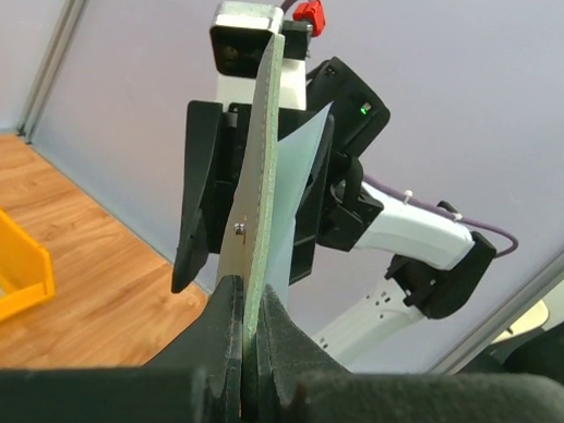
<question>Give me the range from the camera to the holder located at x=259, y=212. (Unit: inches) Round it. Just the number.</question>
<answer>5</answer>
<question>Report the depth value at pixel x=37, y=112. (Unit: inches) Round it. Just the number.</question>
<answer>41</answer>
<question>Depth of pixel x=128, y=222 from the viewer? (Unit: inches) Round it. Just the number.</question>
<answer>41</answer>
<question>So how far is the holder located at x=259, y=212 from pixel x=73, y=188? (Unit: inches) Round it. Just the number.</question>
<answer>37</answer>
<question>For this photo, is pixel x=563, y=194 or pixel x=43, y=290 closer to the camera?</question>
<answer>pixel x=43, y=290</answer>
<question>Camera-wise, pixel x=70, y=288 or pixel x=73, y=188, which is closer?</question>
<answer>pixel x=70, y=288</answer>
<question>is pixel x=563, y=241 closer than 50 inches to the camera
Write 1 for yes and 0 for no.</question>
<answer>1</answer>
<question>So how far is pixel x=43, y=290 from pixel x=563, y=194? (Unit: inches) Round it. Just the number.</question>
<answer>32</answer>
